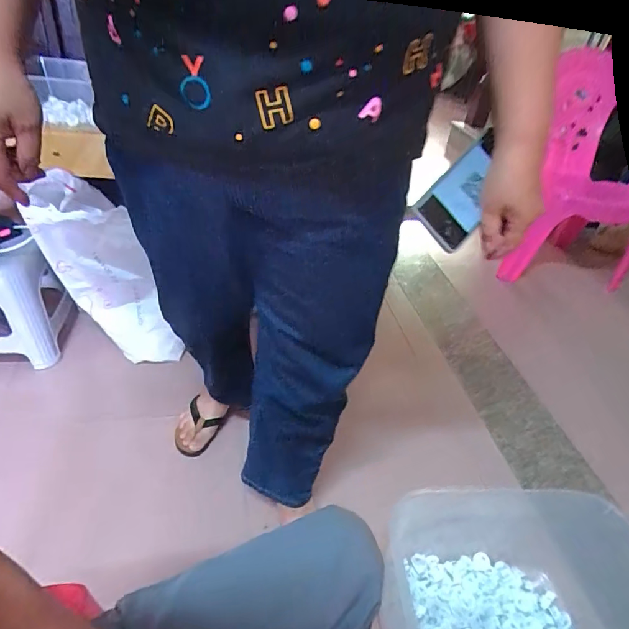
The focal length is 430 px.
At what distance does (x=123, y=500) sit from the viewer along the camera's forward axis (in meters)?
1.062

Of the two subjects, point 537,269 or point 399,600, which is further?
point 537,269

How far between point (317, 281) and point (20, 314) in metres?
0.909

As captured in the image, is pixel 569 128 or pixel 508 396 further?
pixel 569 128

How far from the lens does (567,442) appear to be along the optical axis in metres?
1.203

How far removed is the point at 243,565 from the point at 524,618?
69.2 centimetres

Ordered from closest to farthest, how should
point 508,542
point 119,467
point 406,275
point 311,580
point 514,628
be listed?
1. point 311,580
2. point 514,628
3. point 508,542
4. point 119,467
5. point 406,275

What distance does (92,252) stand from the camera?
0.977 m

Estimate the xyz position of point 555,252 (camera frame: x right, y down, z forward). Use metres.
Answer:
(1.151, -0.299, 2.047)

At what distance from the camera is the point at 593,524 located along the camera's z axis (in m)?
0.987

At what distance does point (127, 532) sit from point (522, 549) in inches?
36.26

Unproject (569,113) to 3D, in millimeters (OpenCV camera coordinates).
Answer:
(1107, -874, 1862)

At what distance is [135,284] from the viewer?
3.610 feet

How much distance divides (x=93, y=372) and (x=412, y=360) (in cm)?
99.2

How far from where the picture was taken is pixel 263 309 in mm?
656

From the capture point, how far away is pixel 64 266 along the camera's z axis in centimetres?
101.1

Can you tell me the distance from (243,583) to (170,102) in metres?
0.489

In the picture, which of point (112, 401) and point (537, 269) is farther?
point (537, 269)

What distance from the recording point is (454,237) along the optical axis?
0.517 m

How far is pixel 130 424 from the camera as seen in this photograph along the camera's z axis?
1.147 m

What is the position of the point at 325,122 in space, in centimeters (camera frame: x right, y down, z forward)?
(1.1, -18.5, 41.1)

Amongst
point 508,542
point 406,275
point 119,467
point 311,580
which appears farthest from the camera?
point 406,275

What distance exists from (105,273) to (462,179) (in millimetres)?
876
